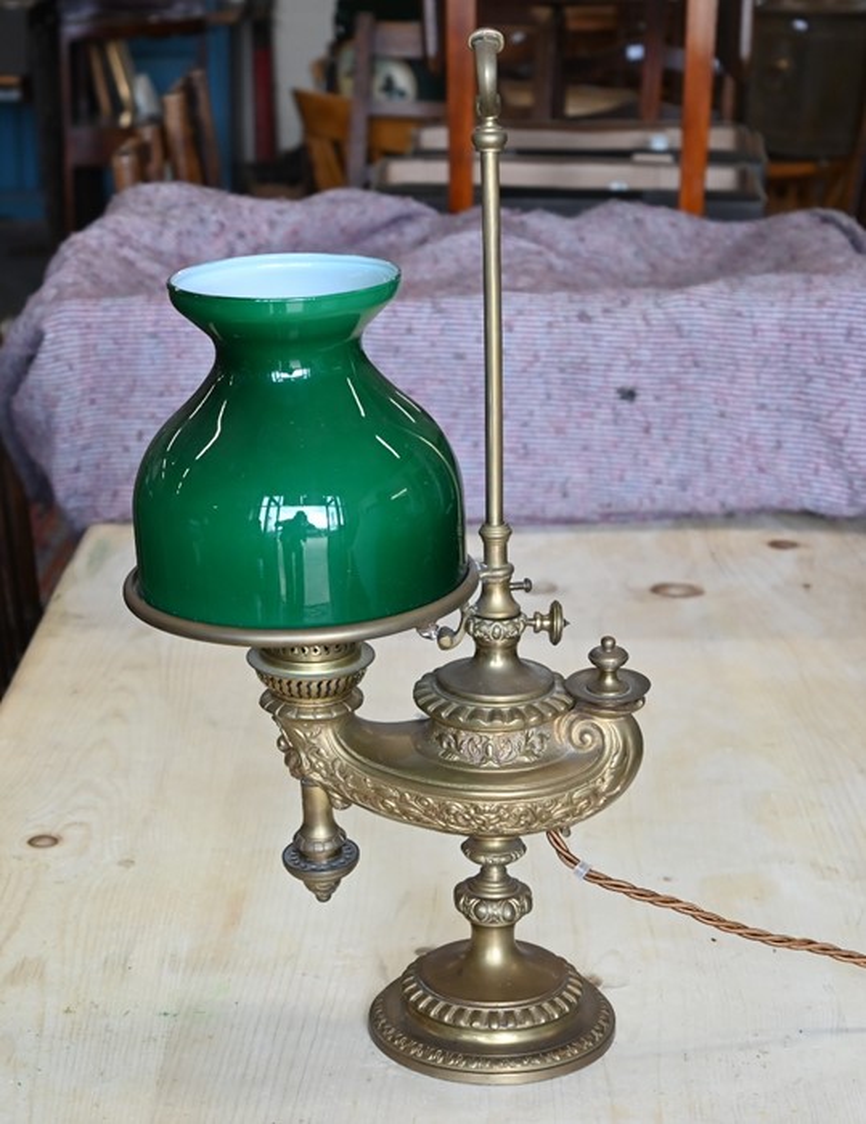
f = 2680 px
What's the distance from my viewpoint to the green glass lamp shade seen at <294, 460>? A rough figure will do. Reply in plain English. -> The z-distance from the camera to the green glass lamp shade seen at <294, 460> is 135 centimetres.
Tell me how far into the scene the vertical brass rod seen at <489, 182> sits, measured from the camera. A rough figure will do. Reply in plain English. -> The vertical brass rod seen at <489, 182> is at a depth of 139 centimetres.
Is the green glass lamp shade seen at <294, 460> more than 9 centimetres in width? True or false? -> true
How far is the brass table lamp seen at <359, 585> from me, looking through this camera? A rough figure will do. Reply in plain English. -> From the viewpoint of this photo, the brass table lamp seen at <359, 585> is 136 centimetres away.
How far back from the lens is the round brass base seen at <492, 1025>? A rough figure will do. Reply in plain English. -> The estimated depth of the round brass base seen at <492, 1025> from the camera is 152 centimetres.
